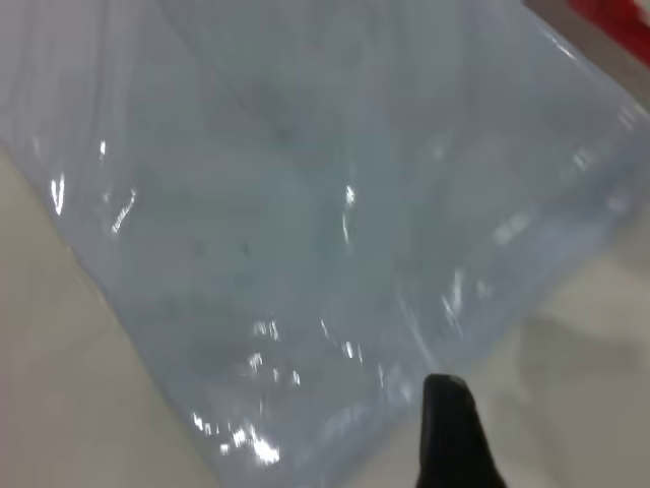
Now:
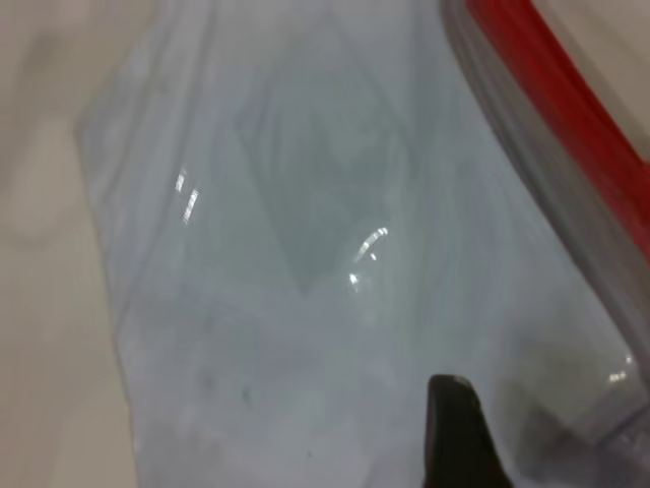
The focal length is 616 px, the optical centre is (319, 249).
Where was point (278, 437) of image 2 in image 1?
[279, 280]
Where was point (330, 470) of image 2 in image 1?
[336, 288]
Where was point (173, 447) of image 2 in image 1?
[166, 326]
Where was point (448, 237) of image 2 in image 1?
[403, 84]
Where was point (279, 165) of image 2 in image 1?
[220, 52]
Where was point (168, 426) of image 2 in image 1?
[154, 310]
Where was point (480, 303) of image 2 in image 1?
[440, 128]
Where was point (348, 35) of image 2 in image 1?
out of view
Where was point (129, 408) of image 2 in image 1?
[100, 309]
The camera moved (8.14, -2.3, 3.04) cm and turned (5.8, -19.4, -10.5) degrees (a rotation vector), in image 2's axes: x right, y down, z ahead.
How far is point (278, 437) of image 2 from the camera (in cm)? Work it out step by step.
In image 1: (279, 280)
Lens distortion: small
Corrected for the turn = (279, 280) rotated by (-5.8, 19.4, 10.5) degrees = (480, 357)
Disparity in x = 480 - 278 = 202 px
Pixels from centre = 480 - 319 = 161 px
Depth = (focal length * move right - pixels from centre * move ahead) / disparity = (616 * 8.14 - 161 * 3.04) / 202 = (5014.24 - 489.44) / 202 = 4524.8 / 202 = 22.4 cm
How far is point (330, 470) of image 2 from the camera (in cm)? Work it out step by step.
In image 1: (336, 288)
Lens distortion: small
Corrected for the turn = (336, 288) rotated by (-5.8, 19.4, 10.5) degrees = (541, 379)
Disparity in x = 541 - 330 = 211 px
Pixels from centre = 541 - 319 = 222 px
Depth = (focal length * move right - pixels from centre * move ahead) / disparity = (616 * 8.14 - 222 * 3.04) / 211 = (5014.24 - 674.88) / 211 = 4339.36 / 211 = 20.6 cm
